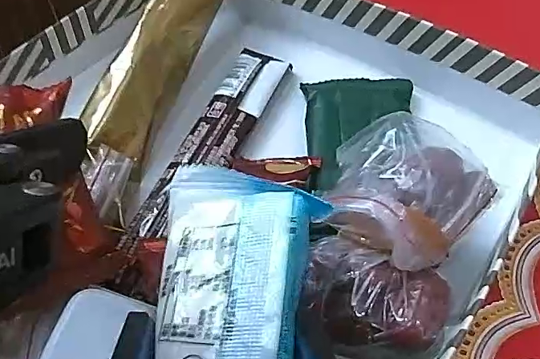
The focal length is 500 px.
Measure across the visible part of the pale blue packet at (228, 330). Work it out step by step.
True size ~ 3.1 cm
Endpoints: (157, 324), (294, 337)
Size in pixels = sqrt((294 - 157)**2 + (337 - 324)**2) = 138 px
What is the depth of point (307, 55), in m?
0.244
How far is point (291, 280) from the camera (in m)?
0.111
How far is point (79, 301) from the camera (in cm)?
14.9
